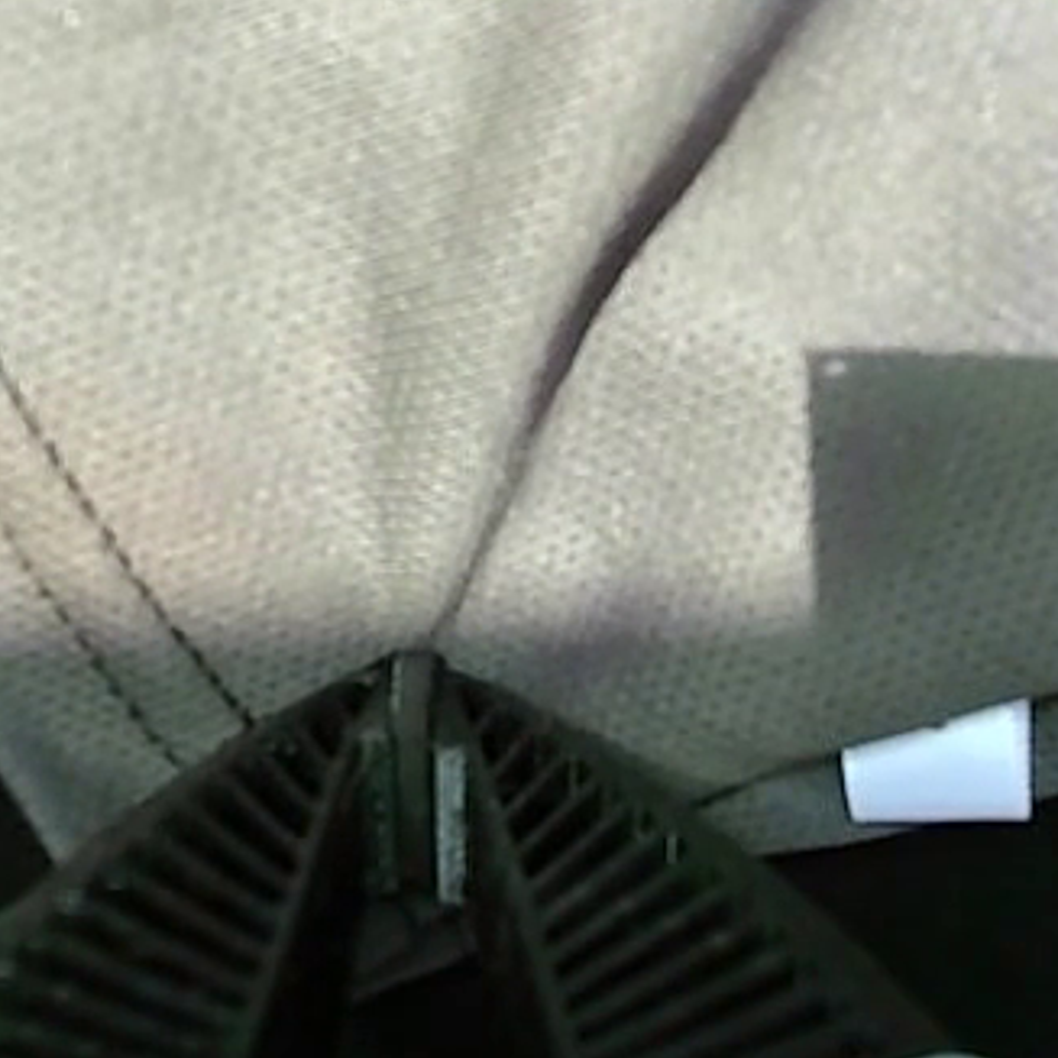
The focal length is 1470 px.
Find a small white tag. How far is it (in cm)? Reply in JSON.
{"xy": [962, 768], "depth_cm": 12.9}
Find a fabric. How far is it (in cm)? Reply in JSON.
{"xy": [279, 186], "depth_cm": 12.4}
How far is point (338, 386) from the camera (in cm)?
12.4
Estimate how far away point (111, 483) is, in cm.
12.4
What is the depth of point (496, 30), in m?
0.123
